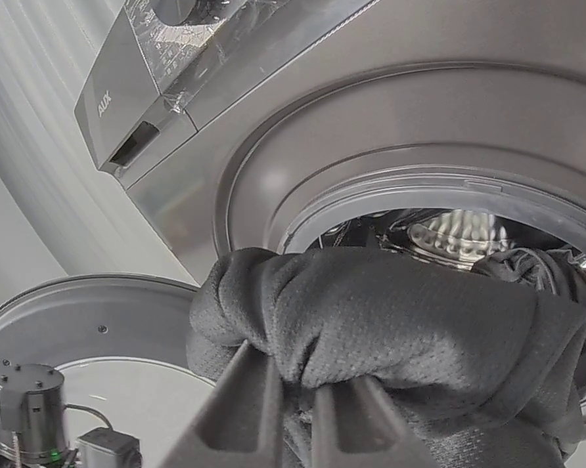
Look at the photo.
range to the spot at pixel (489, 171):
6.7 in
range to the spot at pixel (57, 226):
102.7 in
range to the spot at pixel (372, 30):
5.5 in
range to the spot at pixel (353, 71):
6.2 in
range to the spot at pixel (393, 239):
25.6 in
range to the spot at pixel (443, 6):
4.6 in
